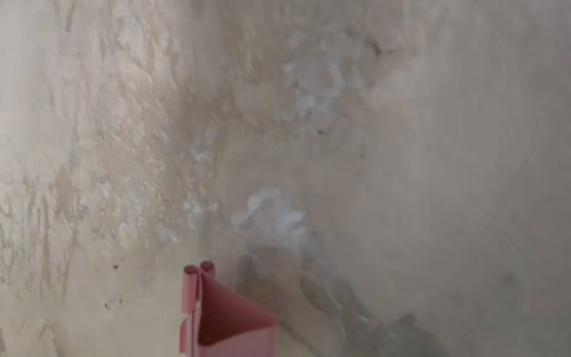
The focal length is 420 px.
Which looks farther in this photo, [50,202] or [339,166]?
[50,202]

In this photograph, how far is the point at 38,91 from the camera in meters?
0.151

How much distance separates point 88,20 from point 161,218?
65 mm

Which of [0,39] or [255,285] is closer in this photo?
[255,285]

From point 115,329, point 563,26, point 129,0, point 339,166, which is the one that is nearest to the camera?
point 563,26

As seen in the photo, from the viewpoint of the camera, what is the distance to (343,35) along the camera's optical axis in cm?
9.4

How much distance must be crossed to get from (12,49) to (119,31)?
0.068 m

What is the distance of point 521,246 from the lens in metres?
0.086

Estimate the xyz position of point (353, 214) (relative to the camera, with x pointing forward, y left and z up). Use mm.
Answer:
(99, -14, -8)

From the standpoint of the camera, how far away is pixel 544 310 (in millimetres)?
86

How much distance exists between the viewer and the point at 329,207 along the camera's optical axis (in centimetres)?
10.2

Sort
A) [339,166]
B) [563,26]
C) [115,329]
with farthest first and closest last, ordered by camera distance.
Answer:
[115,329]
[339,166]
[563,26]

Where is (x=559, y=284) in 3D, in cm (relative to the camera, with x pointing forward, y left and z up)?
(8.4, -4.5, -1.7)

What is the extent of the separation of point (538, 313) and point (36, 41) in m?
0.165

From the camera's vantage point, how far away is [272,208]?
0.357ft

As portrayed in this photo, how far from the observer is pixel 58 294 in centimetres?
17.1

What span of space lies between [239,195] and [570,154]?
0.217 feet

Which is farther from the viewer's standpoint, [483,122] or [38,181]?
[38,181]

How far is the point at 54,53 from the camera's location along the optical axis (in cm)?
14.1

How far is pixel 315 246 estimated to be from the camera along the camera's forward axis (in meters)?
0.105

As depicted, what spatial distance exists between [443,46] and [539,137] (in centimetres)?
2.1

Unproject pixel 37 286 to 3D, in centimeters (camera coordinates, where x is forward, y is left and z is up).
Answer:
(18.0, 11.8, -4.8)

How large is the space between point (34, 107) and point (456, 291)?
0.154m
